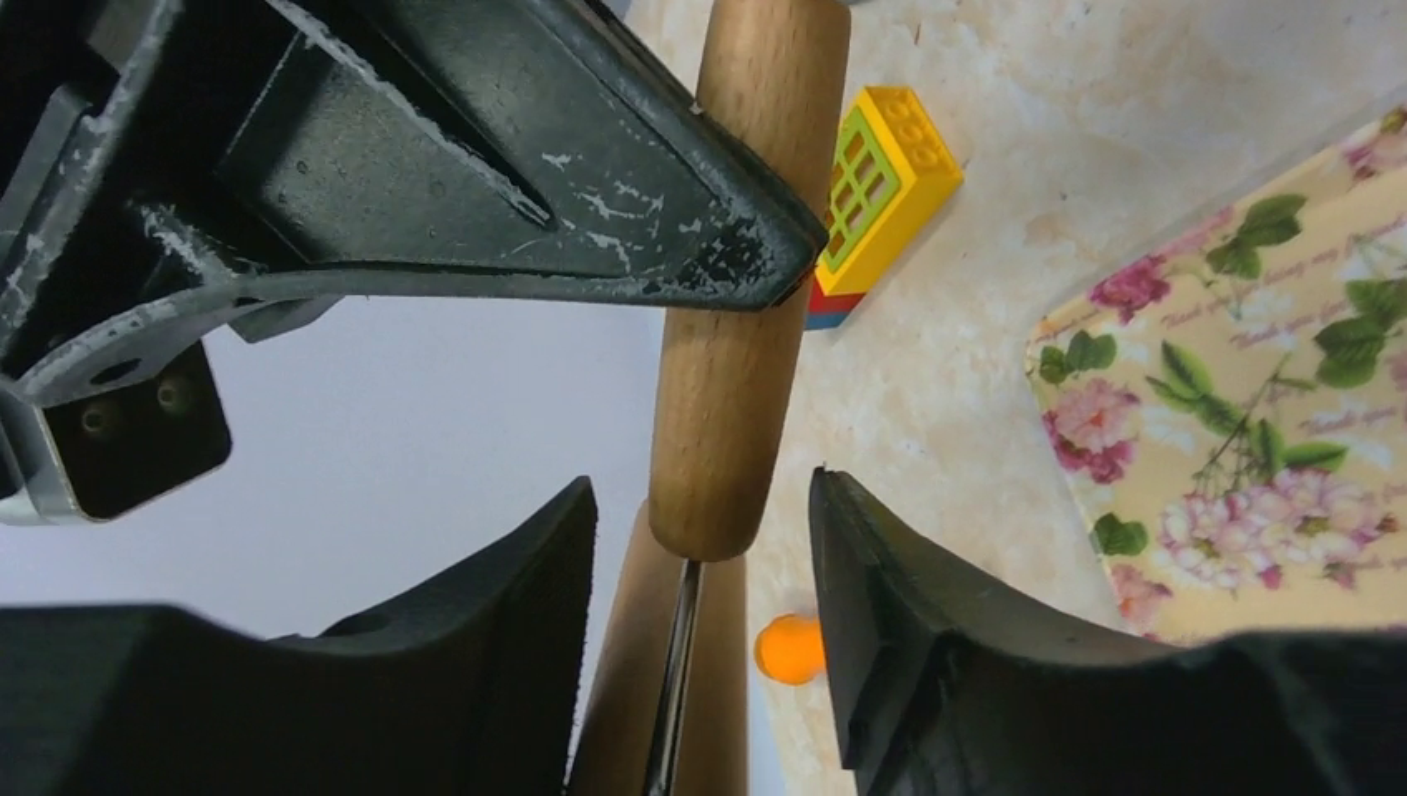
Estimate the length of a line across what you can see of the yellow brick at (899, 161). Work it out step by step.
Real size ≈ 9.8 cm
Endpoints: (881, 276), (911, 92)
Size in the image = √((911 − 881)² + (276 − 92)²) = 186 px
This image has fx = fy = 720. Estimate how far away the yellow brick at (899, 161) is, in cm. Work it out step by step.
Depth = focal length × real size ÷ size in the image = 720 × 9.8 ÷ 186 = 37.9 cm
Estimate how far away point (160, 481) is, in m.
0.16
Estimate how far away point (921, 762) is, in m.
0.07
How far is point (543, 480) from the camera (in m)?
0.66
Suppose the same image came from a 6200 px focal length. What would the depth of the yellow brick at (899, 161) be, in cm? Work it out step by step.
Depth = focal length × real size ÷ size in the image = 6200 × 9.8 ÷ 186 = 326.7 cm
